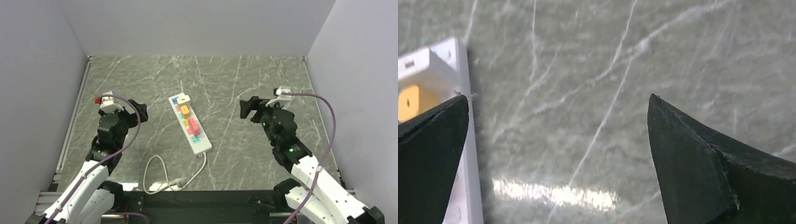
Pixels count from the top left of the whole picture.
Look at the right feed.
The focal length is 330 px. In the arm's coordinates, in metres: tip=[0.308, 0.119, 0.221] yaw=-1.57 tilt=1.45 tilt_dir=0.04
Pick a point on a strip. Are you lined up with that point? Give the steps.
Strip: pixel (467, 210)
Going straight down, the gripper lands at: (636, 196)
Gap right in the image: about -0.164 m
Gap up in the image: about -0.010 m
Image right, in the arm's axes = (cos(yaw), sin(yaw)) = (cos(-1.57), sin(-1.57)) = (0.001, -1.000)
Image up, in the arm's axes = (-sin(yaw), cos(yaw)) = (1.000, 0.001)
Move = gap right * image right + gap up * image up = -0.164 * (0.001, -1.000) + (-0.010) * (1.000, 0.001) = (-0.010, 0.164) m
New position = tip + move = (0.308, 0.119) + (-0.010, 0.164) = (0.298, 0.283) m
Distance to move = sqrt((-0.010)^2 + 0.164^2) = 0.164 m
Lined up (within 0.02 m)? 0.164 >= 0.02, so no
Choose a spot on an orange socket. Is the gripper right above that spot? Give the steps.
Orange socket: pixel (413, 102)
Going straight down, the gripper lands at: (636, 196)
Gap right in the image: about -0.226 m
Gap up in the image: about 0.098 m
Image right, in the arm's axes = (cos(yaw), sin(yaw)) = (cos(-1.57), sin(-1.57)) = (0.001, -1.000)
Image up, in the arm's axes = (-sin(yaw), cos(yaw)) = (1.000, 0.001)
Move = gap right * image right + gap up * image up = -0.226 * (0.001, -1.000) + 0.098 * (1.000, 0.001) = (0.098, 0.226) m
New position = tip + move = (0.308, 0.119) + (0.098, 0.226) = (0.406, 0.345) m
Distance to move = sqrt(0.098^2 + 0.226^2) = 0.246 m
Lined up (within 0.02 m)? 0.246 >= 0.02, so no
